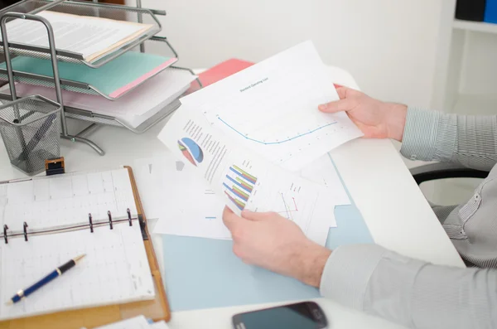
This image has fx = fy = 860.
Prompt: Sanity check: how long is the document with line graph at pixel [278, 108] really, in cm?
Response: 30.3

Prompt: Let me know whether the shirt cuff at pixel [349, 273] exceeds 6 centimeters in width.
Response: Yes

